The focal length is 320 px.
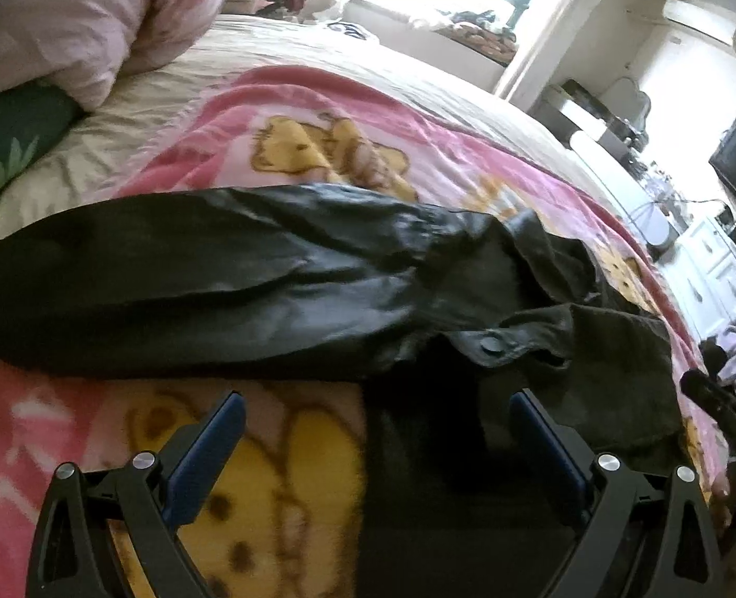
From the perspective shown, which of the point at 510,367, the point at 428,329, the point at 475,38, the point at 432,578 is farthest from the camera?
the point at 475,38

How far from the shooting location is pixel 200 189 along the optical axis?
0.241 meters

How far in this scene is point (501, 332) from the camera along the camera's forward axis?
0.200 m

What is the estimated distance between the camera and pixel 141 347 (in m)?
0.136

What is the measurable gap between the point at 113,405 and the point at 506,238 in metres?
0.363

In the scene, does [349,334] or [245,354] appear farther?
[349,334]

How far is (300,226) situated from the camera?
22.1cm

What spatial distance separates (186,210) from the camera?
19.8 centimetres

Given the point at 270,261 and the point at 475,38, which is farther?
the point at 475,38

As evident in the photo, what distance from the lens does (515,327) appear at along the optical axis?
214mm

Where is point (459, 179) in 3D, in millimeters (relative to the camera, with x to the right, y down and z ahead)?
(127, -168, 417)

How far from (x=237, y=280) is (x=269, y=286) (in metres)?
0.020

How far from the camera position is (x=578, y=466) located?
6.1cm

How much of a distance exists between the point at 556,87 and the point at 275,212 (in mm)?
2988

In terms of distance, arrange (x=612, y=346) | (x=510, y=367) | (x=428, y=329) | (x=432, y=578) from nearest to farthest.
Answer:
(x=432, y=578) → (x=510, y=367) → (x=428, y=329) → (x=612, y=346)

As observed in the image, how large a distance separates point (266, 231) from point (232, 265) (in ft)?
0.126

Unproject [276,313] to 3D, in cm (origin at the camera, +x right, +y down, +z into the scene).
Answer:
(-5.0, 0.8, 17.2)

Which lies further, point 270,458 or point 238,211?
point 238,211

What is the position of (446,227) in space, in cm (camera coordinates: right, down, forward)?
(6.4, -5.9, 25.7)

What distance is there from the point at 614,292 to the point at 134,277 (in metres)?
0.547

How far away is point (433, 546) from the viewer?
0.400 feet

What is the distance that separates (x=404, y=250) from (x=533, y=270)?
0.156 metres

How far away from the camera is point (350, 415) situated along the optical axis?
167 millimetres
